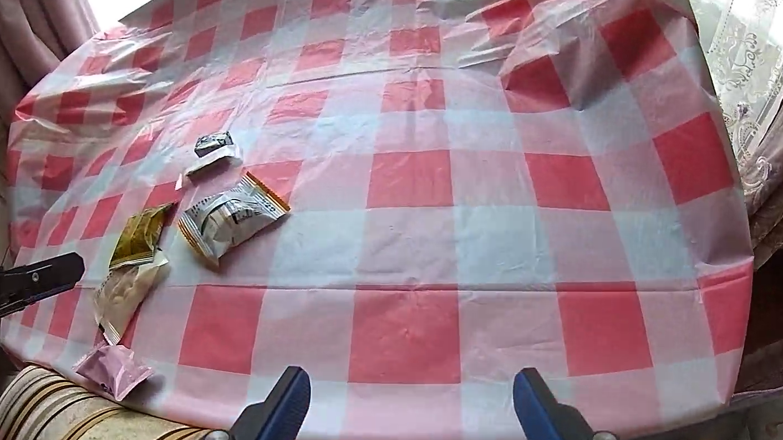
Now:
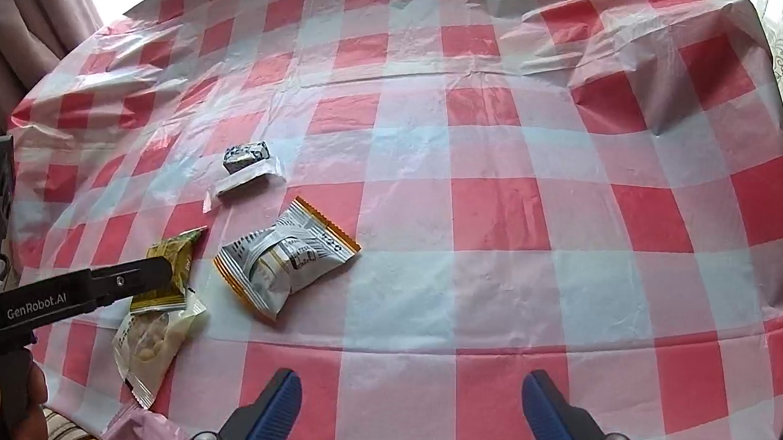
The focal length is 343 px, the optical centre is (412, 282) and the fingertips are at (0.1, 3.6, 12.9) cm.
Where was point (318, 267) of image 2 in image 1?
[255, 223]
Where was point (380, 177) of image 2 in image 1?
[316, 155]
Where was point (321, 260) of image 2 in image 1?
[257, 217]
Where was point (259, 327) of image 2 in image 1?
[206, 273]
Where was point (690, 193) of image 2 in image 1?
[611, 159]
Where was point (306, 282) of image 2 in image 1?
[245, 237]
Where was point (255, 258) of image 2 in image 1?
[206, 215]
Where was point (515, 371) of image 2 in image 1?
[407, 304]
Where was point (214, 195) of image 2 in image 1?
[185, 176]
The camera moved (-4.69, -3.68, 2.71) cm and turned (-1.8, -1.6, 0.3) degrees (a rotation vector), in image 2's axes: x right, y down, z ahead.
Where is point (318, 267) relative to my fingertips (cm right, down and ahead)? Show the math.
Same point in image 1: (255, 223)
Lens distortion: too large to triangulate
Depth by eye ≈ 18.0 cm
Right of the camera ≈ -5.1 cm
Down from the camera ≈ -0.8 cm
From the fingertips = (right, down, depth) − fingertips = (-5.1, -0.8, 18.0) − (0.1, 3.6, 12.9) = (-5.2, -4.4, 5.1) cm
Is that point where the fingertips would close? no
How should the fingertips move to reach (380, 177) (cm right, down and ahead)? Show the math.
Same point in image 1: (316, 155)
Lens distortion: too large to triangulate
Depth by eye ≈ 21.7 cm
Right of the camera ≈ -2.1 cm
Down from the camera ≈ -6.9 cm
From the fingertips = (right, down, depth) − fingertips = (-2.1, -6.9, 21.7) − (0.1, 3.6, 12.9) = (-2.2, -10.5, 8.8) cm
Is that point where the fingertips would close? no
